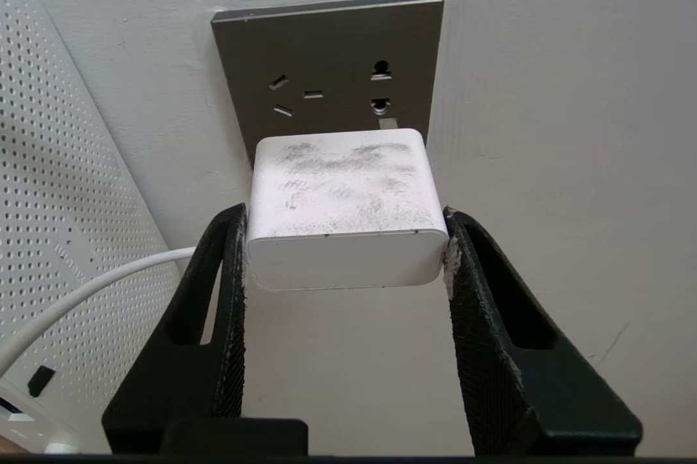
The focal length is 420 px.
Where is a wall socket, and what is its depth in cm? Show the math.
Location: (334, 70)
Edge pixels: (229, 89), (435, 70)
Size in the image = √((435 - 229)² + (89 - 70)²) = 207 px
Physical size ≈ 7.9 cm
Distance from the camera = focal length × physical size / size in the image = 420 × 7.9 / 207 = 16.0 cm
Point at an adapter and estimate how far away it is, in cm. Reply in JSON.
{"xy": [346, 207], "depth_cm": 12.8}
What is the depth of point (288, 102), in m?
0.168
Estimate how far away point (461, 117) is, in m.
0.178
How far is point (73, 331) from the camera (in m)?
0.174
